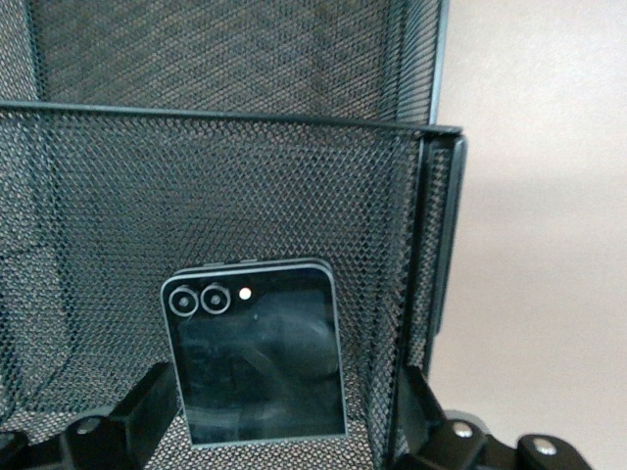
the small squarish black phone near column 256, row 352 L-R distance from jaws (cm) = left by 1.5
